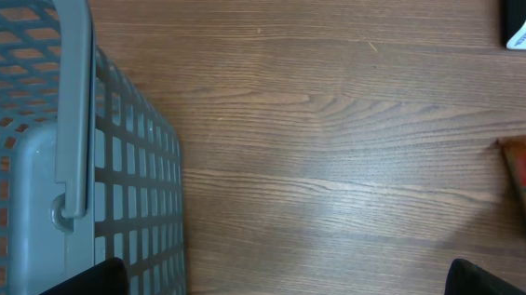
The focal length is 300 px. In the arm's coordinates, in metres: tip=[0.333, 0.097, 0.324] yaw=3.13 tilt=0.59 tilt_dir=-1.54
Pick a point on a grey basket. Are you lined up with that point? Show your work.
Grey basket: pixel (83, 177)
Spot straight below the gripper: (289, 225)
Offset right in the picture ≈ -0.111 m
Offset up in the picture ≈ 0.038 m
Picture right, in the arm's axes = (cos(yaw), sin(yaw)) = (cos(3.13), sin(3.13)) = (-1.000, 0.012)
Picture up, in the arm's axes = (-sin(yaw), cos(yaw)) = (-0.012, -1.000)
Move = offset right × picture right + offset up × picture up = -0.111 × (-1.000, 0.012) + 0.038 × (-0.012, -1.000) = (0.111, -0.039) m
Target = tip + move = (0.333, 0.097) + (0.111, -0.039) = (0.444, 0.058) m
Distance to move = √(0.111² + (-0.039)²) = 0.118 m
Lined up (within 0.02 m)? 0.118 ≥ 0.02, so no
